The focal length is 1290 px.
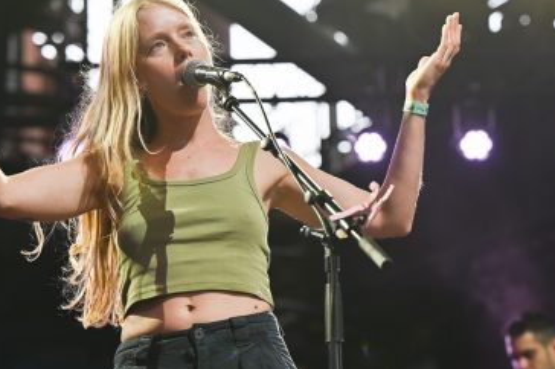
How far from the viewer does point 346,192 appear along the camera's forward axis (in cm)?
283

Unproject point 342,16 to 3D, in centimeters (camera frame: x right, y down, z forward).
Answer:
(71, -186, 1424)

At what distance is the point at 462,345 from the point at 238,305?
908 cm

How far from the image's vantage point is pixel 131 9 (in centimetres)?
276

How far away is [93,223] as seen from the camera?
273cm

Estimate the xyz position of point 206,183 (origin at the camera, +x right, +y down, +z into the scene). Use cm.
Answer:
(-14, 0, 258)

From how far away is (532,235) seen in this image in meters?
10.3

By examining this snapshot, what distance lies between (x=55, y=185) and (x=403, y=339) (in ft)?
30.1

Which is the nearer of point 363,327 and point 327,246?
point 327,246

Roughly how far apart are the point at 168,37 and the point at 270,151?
34 centimetres

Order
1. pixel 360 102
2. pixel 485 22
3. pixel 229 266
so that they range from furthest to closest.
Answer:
pixel 485 22
pixel 360 102
pixel 229 266

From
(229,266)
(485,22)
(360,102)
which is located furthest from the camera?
(485,22)

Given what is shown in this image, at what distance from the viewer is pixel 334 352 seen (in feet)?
8.20

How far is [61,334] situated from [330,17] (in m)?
4.77

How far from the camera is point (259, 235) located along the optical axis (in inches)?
102

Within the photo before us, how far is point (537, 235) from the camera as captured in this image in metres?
10.2

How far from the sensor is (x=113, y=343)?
11.7 metres

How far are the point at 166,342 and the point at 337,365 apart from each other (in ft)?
1.08

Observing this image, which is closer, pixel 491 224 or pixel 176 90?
pixel 176 90

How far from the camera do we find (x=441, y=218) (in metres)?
10.3

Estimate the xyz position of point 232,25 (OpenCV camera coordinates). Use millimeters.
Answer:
(-374, -1327, 10808)

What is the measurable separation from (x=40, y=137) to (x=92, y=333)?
1.82m

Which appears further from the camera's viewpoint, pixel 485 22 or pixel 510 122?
pixel 485 22
